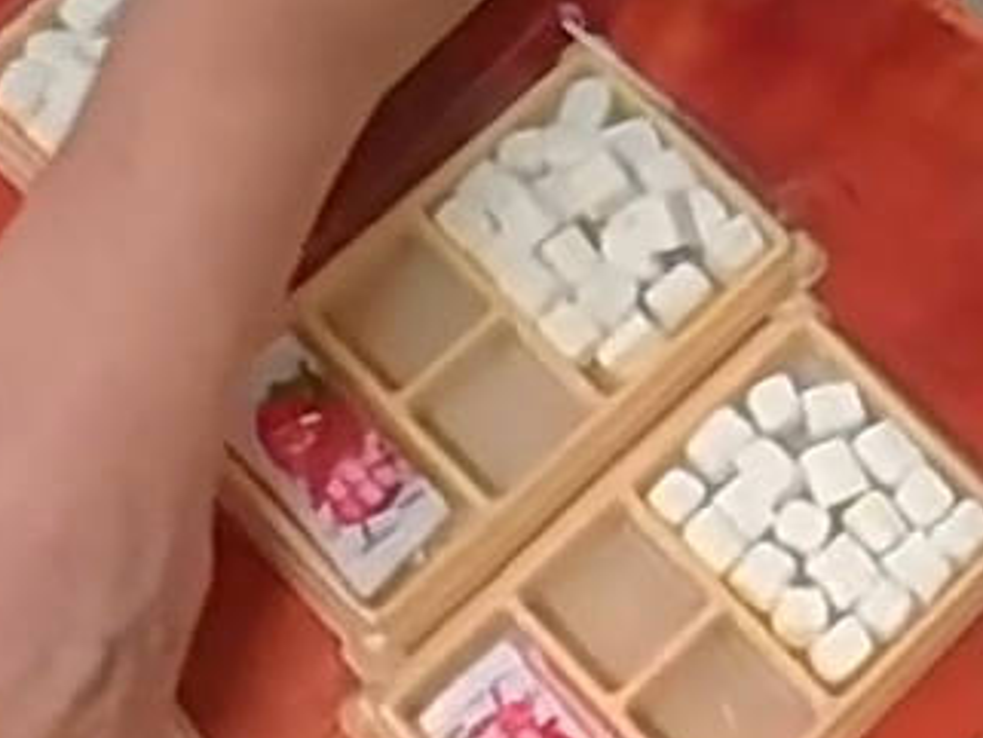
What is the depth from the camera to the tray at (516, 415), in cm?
43.0
